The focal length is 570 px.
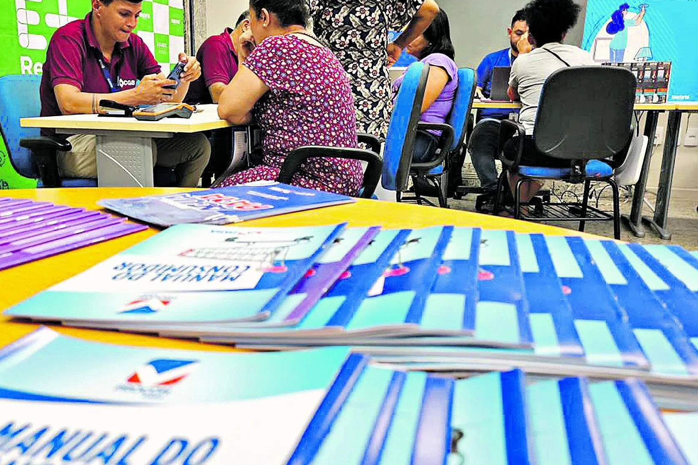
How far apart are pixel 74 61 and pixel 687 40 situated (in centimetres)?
498

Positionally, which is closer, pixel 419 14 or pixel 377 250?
pixel 377 250

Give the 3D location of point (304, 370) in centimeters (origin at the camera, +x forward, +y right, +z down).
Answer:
(33, -3, 8)

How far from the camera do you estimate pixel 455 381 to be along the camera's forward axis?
0.33 m

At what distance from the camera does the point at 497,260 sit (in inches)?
21.3

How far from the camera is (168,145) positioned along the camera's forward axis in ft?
8.12

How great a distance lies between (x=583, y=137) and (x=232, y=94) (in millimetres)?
2018

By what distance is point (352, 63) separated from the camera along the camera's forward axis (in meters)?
2.55

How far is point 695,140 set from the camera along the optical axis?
18.4 ft

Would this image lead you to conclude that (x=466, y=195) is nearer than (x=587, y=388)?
No

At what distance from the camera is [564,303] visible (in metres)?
0.44

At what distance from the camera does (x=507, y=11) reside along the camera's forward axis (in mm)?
5710

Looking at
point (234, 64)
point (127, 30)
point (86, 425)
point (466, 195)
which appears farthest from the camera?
point (466, 195)

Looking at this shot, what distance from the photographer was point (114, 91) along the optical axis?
2.66 m

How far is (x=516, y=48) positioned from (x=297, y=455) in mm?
5039

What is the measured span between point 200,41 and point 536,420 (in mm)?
6777

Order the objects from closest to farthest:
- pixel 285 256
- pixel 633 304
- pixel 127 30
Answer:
pixel 633 304 → pixel 285 256 → pixel 127 30

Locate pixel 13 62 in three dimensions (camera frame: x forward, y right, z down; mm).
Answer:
(3122, -1935, -982)

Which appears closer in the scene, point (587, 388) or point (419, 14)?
point (587, 388)

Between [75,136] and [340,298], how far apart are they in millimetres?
2179

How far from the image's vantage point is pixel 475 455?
26cm

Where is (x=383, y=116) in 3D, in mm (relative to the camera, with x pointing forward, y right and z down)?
(2626, 156, -533)

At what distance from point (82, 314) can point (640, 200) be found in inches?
164
